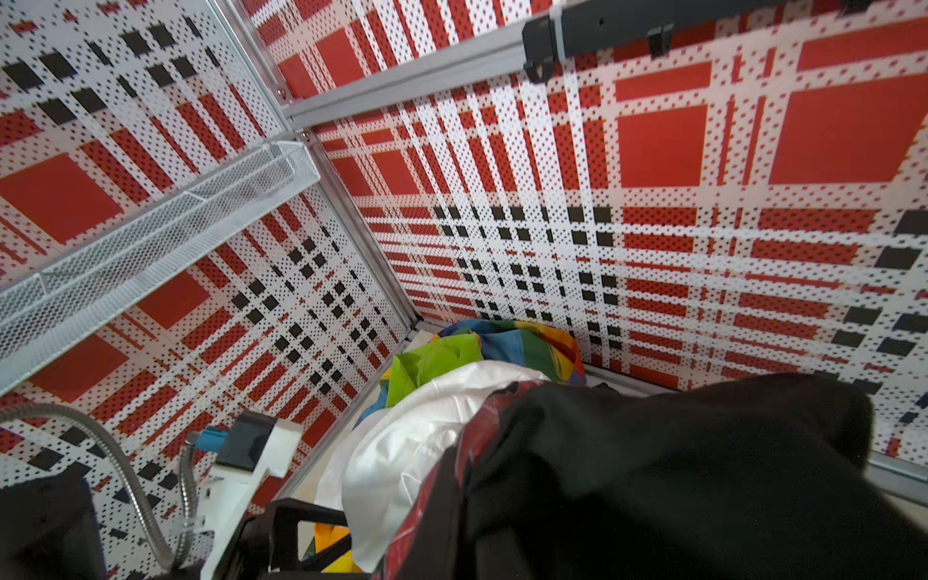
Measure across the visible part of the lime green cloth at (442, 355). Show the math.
Actual span ≈ 16.7 cm
Endpoints: (389, 383), (478, 337)
Span in the image = √((478 - 389)² + (383 - 337)²) = 100 px
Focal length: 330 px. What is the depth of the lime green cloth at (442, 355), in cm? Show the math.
Depth = focal length × actual span / span in the image = 330 × 16.7 / 100 = 55.1 cm
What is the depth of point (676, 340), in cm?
44.8
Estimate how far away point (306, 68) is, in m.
0.458
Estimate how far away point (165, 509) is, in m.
0.490
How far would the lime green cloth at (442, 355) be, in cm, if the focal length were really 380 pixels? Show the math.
Depth = focal length × actual span / span in the image = 380 × 16.7 / 100 = 63.5 cm
